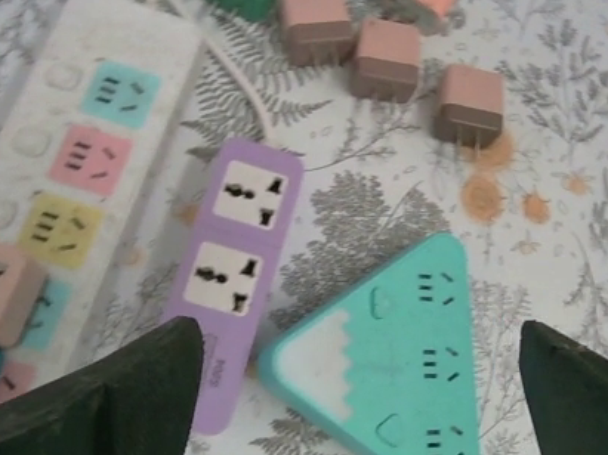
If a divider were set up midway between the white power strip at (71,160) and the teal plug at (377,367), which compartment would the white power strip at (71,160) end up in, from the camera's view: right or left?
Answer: left
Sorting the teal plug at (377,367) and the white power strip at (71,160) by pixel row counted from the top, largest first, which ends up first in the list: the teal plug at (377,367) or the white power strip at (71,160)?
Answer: the teal plug
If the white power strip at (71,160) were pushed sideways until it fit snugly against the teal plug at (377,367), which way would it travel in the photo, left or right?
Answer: right
